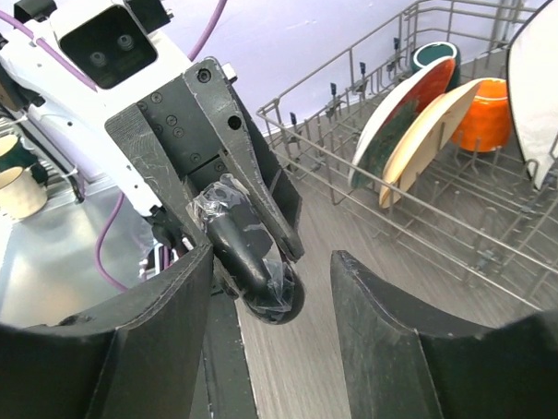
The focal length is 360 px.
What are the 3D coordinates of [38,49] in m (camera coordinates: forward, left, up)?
(0.347, 0.234, 0.155)

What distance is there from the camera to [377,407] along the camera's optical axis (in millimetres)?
81

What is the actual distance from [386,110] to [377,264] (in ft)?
0.76

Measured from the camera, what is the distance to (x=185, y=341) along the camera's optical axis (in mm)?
105

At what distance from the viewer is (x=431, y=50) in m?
0.64

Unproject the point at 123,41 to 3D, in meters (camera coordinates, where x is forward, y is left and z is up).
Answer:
(0.200, 0.087, 0.093)

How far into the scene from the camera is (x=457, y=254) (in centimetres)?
51.4

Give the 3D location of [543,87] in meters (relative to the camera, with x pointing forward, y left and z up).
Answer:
(0.480, -0.353, 0.163)

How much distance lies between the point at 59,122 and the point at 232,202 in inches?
15.45

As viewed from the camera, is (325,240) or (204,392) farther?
(325,240)

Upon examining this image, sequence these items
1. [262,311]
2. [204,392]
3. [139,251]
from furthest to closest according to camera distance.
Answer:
[139,251]
[204,392]
[262,311]

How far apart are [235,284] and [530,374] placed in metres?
0.12

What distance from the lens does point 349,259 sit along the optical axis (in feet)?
0.41

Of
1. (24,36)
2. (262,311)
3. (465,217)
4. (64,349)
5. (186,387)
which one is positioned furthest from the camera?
(465,217)

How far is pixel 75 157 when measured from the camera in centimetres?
77.1

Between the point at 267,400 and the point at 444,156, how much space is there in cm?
47.0

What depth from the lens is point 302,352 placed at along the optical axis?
1.593 feet

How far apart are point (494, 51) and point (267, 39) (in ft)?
1.64

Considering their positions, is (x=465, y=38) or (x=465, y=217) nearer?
(x=465, y=217)

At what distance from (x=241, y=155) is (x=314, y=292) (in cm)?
38.9

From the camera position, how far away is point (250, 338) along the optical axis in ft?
1.69

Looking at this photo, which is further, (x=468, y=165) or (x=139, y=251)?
(x=139, y=251)

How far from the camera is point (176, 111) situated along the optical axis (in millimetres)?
211
